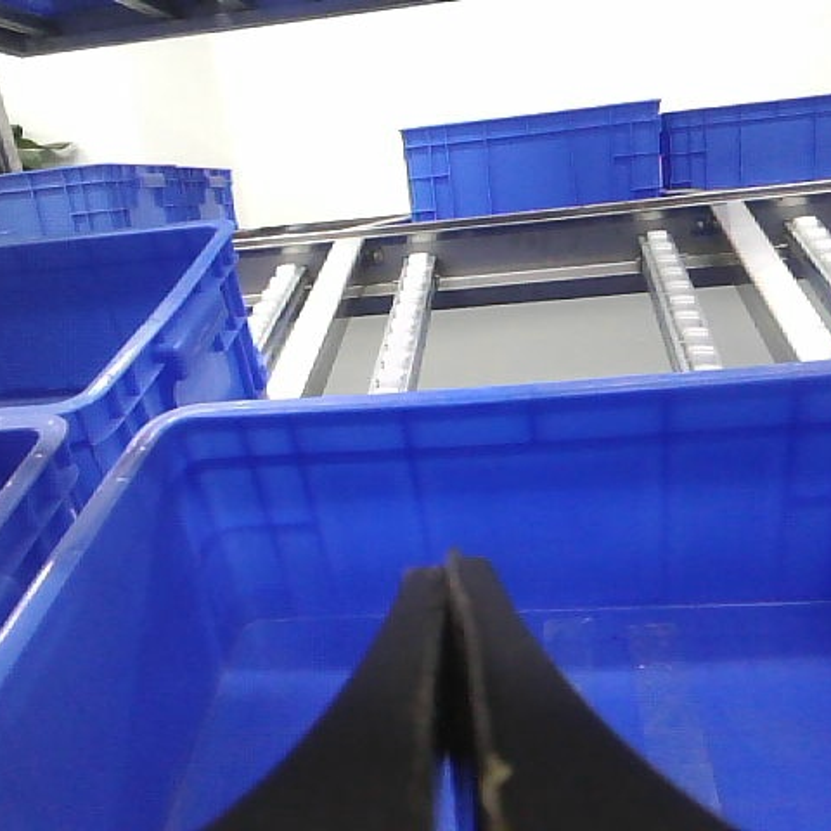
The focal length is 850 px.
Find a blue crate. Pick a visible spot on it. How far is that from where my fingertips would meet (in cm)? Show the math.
Where the fingertips would meet: pixel (452, 629), depth ≈ 11.7 cm
Blue crate: pixel (577, 156), depth ≈ 147.9 cm
Forward = object depth − fingertip depth = 147.9 − 11.7 = 136.2 cm
Right of the fingertips ≈ 25.0 cm
Down from the fingertips ≈ -44.5 cm
Straight-line distance = √(forward² + right² + down²) = √(136.2² + 25.0² + (-44.5)²) = 145.4 cm
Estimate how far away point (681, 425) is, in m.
0.45
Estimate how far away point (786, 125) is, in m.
1.77
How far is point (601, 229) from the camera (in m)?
1.11
